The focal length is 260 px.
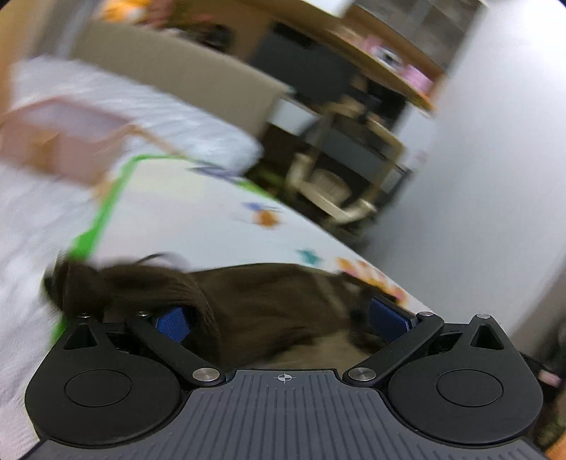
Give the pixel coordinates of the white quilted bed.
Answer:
[159, 106]

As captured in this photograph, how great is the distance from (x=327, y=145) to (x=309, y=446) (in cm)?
139.7

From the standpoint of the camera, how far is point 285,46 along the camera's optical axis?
138.4 cm

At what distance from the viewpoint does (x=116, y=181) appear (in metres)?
0.298

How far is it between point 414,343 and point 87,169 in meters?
0.363

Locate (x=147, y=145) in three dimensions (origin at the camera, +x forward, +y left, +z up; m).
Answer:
(0.450, 0.267, 0.175)

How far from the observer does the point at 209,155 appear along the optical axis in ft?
1.973

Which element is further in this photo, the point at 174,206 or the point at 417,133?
the point at 417,133

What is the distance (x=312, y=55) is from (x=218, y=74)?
27.38 inches

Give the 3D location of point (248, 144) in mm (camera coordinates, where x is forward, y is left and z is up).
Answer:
(962, 130, 345)

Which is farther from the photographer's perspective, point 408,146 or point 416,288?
point 408,146

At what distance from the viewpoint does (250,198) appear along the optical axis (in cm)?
45.6

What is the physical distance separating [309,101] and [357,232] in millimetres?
880

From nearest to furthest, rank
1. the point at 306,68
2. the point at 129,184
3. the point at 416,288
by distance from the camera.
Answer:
the point at 129,184, the point at 416,288, the point at 306,68

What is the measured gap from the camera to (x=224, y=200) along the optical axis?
40.8 centimetres

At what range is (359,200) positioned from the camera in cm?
123.8

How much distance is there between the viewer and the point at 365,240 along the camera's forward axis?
5.478 feet

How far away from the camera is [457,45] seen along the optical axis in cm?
128.4
